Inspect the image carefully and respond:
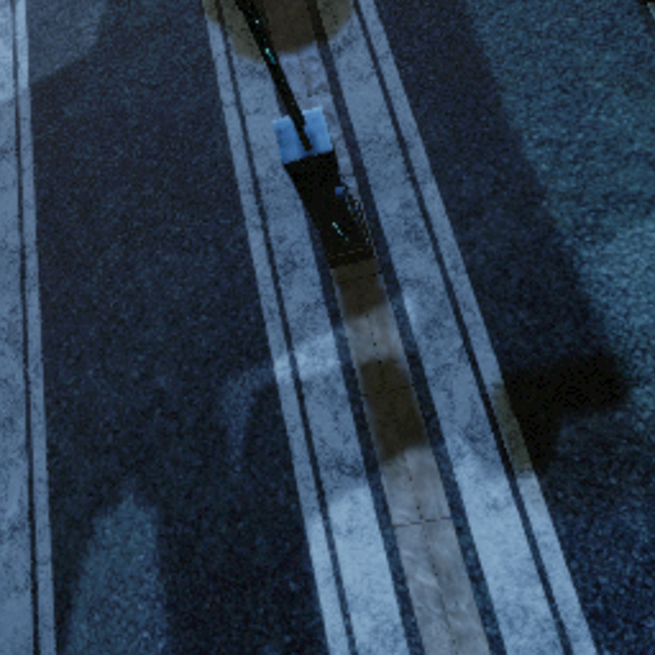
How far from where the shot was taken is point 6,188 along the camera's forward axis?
1064 cm

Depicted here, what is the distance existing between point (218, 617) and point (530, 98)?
21.2 ft

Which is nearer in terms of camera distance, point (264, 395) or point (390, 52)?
point (264, 395)

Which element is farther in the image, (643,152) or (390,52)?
(390,52)

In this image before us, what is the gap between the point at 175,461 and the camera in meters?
9.22

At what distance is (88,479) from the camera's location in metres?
9.33

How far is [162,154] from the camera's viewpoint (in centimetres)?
1033

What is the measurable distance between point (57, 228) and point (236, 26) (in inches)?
145

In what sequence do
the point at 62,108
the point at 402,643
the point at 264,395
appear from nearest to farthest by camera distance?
the point at 402,643 → the point at 264,395 → the point at 62,108

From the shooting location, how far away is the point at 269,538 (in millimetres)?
8858

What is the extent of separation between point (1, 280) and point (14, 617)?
12.8ft

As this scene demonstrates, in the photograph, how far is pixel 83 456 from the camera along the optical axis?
30.9 ft

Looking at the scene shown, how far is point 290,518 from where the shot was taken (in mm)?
8873

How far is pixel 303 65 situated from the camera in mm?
10286

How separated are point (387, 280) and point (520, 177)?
1832 mm

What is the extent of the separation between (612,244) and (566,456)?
7.15 feet

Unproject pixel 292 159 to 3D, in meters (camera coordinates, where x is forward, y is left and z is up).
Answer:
(7.14, 0.31, 1.48)

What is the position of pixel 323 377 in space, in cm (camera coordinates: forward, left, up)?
(920, 10, -47)

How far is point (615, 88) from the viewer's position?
950 cm

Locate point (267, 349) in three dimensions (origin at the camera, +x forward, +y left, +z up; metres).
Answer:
(9.38, 0.71, -0.20)

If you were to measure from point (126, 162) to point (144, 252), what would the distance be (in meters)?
1.35

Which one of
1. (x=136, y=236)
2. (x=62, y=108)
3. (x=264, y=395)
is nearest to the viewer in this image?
(x=264, y=395)

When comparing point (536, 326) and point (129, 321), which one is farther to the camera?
point (129, 321)
